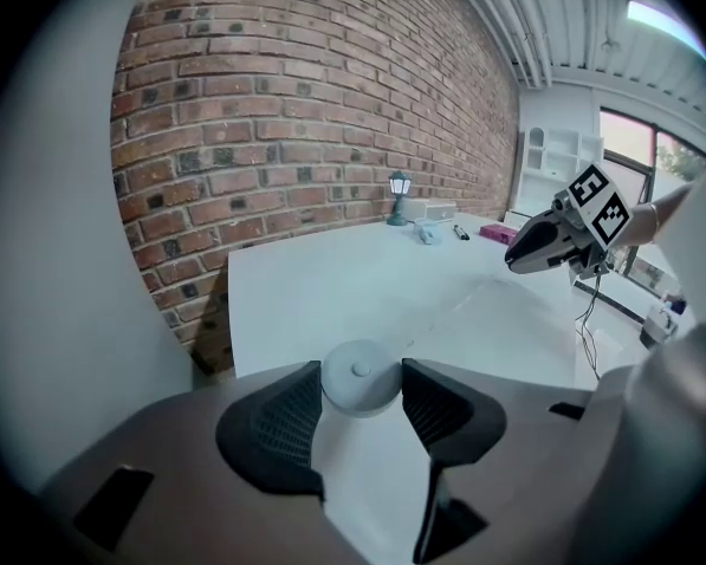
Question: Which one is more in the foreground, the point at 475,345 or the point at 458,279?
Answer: point at 475,345

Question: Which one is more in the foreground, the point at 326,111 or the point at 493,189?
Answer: point at 326,111

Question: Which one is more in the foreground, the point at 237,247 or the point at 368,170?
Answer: point at 237,247

